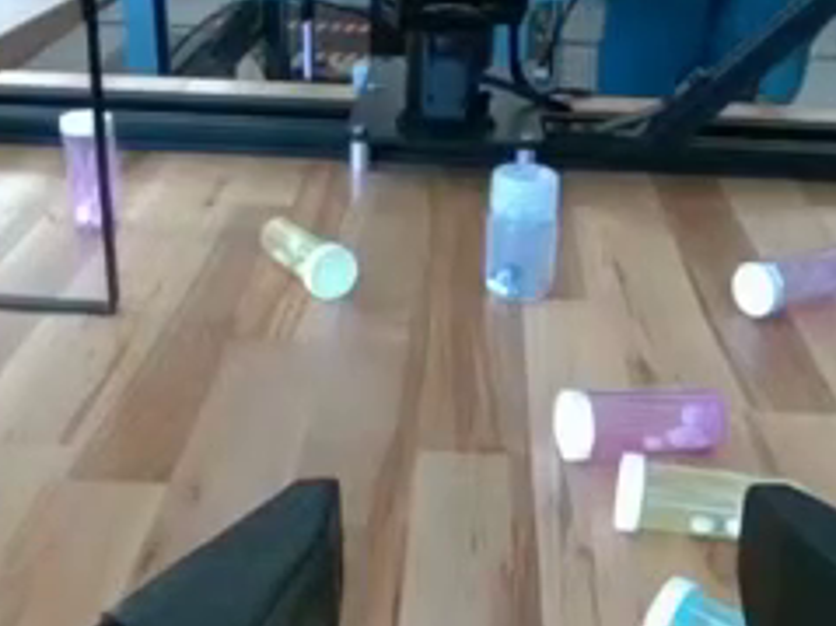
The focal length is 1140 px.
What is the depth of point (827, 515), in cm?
9.7
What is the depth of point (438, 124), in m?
0.73
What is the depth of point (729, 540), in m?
0.39
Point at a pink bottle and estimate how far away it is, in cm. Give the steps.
Pixel: (610, 421)
Edge pixels: (554, 424), (725, 424)
Size in pixels = 725 − 554 = 171 px
Actual size ≈ 6.7 cm
Depth = focal length × actual size / size in pixels = 1140 × 6.7 / 171 = 44.7 cm
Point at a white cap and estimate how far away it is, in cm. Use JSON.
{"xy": [680, 589], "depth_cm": 32.5}
